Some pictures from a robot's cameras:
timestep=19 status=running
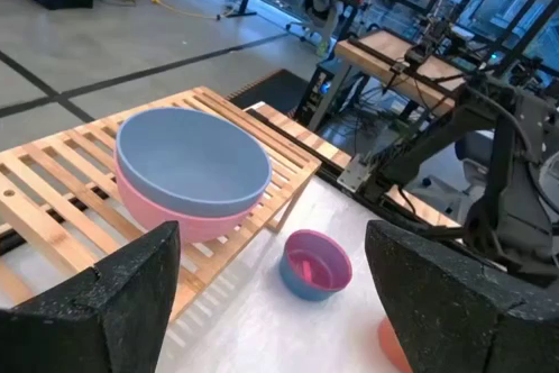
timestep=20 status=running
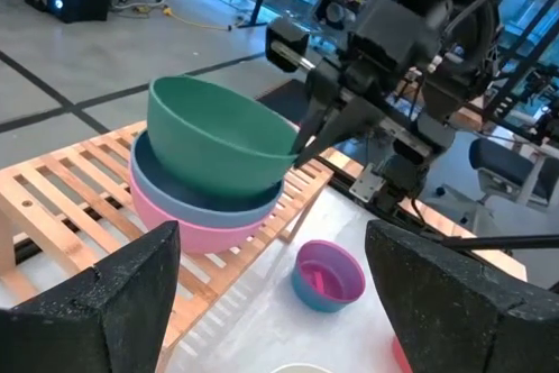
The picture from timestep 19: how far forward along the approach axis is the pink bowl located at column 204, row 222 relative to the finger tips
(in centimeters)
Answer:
19.6
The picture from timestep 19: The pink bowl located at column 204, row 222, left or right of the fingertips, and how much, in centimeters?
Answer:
4.4 left
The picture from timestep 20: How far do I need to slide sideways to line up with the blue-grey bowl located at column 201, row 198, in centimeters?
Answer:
4.6 left
